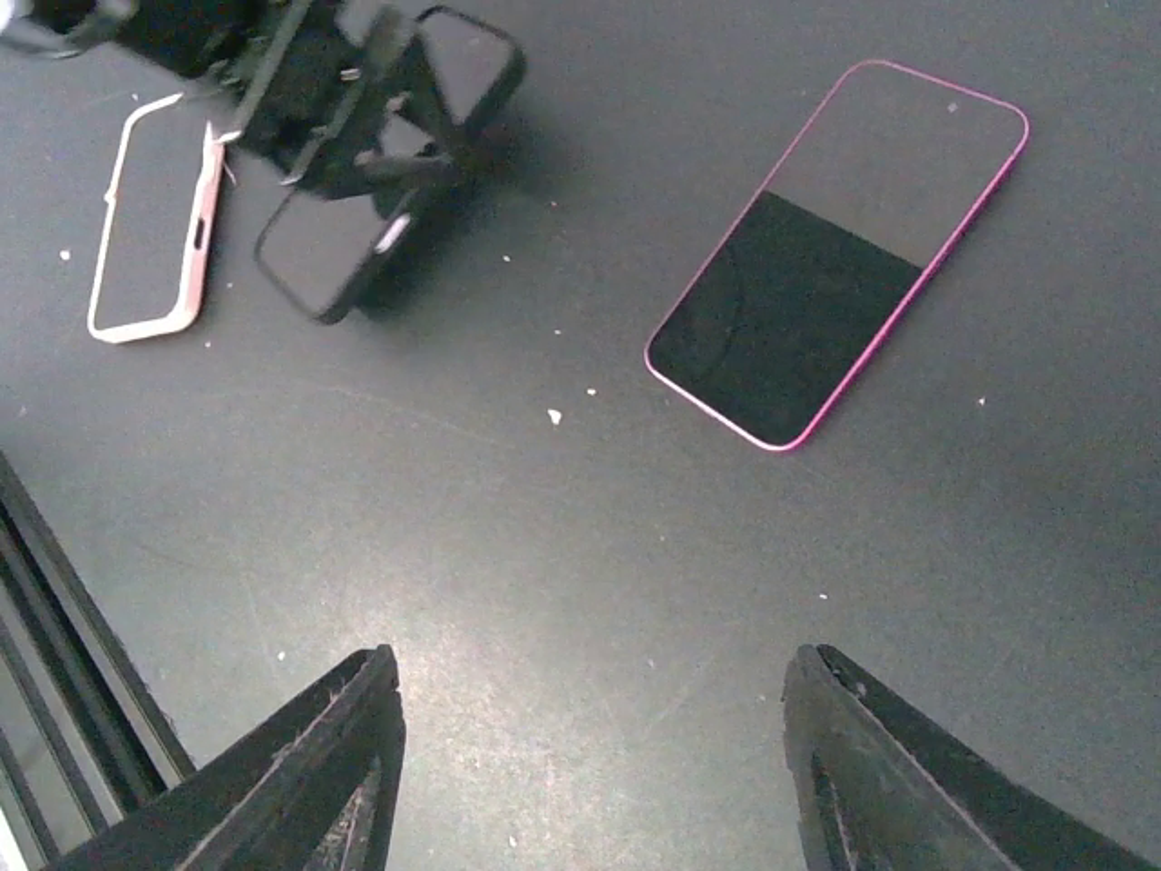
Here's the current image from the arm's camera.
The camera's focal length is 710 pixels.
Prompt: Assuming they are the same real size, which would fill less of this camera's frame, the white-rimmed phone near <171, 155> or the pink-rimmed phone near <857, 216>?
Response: the white-rimmed phone

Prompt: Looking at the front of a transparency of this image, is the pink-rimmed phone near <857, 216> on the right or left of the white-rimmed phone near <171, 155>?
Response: right

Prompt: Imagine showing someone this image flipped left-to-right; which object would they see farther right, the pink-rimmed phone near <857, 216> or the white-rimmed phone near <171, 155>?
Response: the white-rimmed phone

